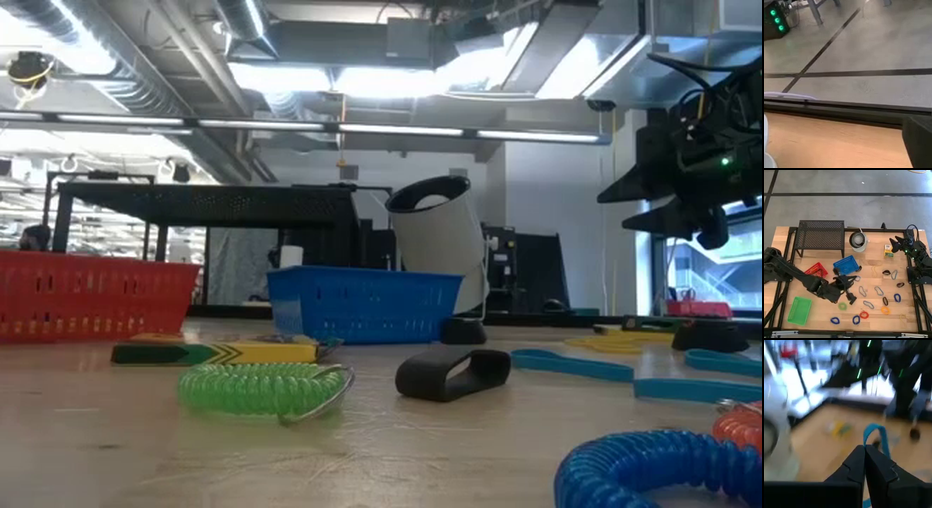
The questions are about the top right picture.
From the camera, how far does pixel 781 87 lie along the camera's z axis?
2185 mm

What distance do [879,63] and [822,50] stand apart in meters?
0.736

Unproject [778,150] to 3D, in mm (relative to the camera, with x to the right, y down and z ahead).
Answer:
(-97, 92, 350)

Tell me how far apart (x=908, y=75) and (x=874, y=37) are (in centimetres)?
74.4

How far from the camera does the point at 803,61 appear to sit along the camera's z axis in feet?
8.108

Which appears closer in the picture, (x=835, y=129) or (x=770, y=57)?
(x=835, y=129)

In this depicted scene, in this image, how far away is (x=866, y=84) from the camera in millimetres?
1873

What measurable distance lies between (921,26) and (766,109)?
6.898 ft

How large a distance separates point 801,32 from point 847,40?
867 mm

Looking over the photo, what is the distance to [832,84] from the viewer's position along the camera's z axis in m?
2.000

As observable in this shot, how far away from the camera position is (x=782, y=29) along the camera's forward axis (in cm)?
325.4

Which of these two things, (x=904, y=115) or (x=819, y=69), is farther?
(x=819, y=69)

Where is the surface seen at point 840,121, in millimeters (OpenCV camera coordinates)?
(-11, 51, 356)

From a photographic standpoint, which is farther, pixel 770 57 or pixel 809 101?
pixel 770 57

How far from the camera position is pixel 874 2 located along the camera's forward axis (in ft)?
10.528

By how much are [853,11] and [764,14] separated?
111.7 centimetres

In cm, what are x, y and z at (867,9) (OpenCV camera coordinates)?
(21.4, -88.1, 309.2)

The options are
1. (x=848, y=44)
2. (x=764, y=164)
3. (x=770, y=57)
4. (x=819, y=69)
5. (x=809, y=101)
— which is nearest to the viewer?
(x=764, y=164)

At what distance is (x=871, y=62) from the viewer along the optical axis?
209.0cm

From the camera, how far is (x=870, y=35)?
8.234 ft

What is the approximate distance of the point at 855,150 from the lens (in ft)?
1.003

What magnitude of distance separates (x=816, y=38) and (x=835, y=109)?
2568 millimetres

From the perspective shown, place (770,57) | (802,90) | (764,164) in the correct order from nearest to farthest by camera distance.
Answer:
1. (764,164)
2. (802,90)
3. (770,57)
